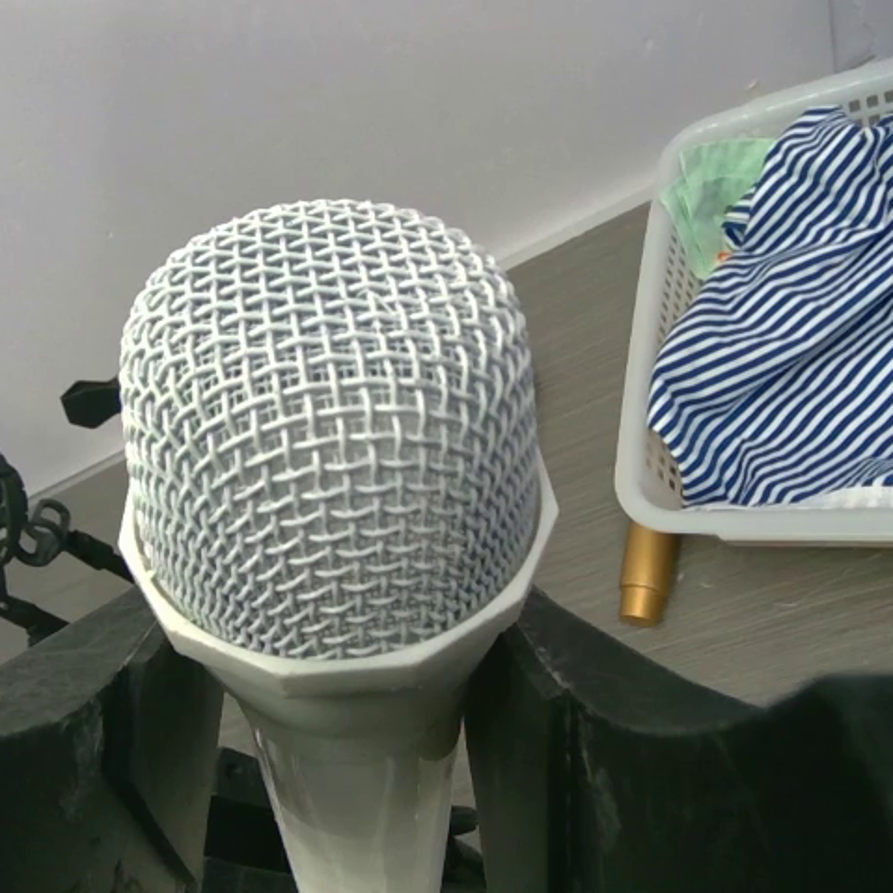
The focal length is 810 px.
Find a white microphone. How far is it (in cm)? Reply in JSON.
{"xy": [338, 521], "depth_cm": 7.8}
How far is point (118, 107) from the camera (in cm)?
69.5
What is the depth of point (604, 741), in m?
0.060
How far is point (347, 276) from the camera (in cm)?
8.0
